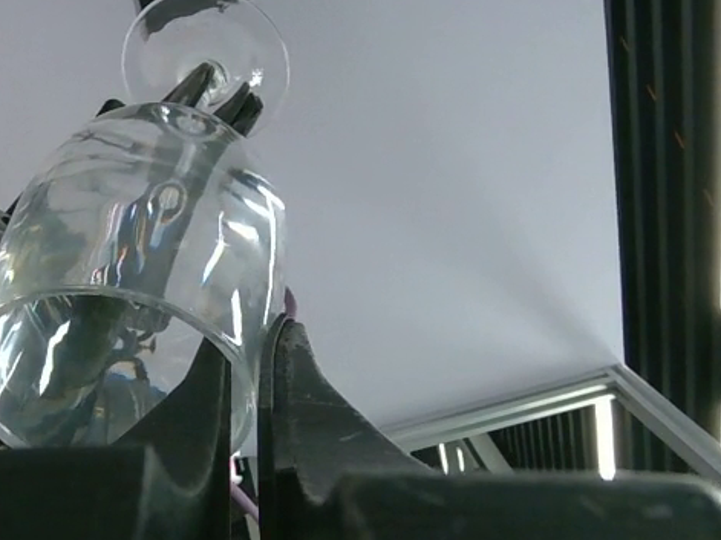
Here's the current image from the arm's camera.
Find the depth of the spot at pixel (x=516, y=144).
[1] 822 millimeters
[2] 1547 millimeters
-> [1] 822 millimeters
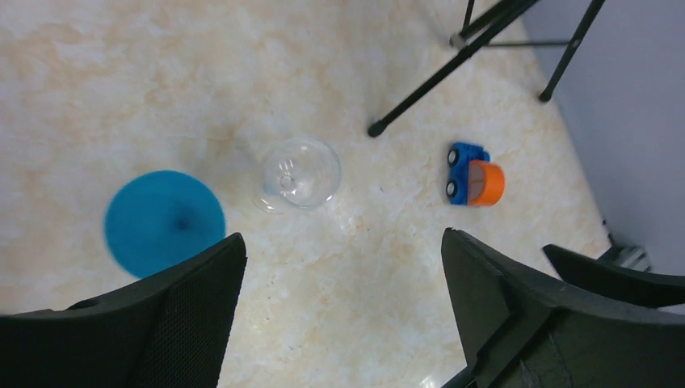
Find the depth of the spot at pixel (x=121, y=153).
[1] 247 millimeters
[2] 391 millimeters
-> [2] 391 millimeters
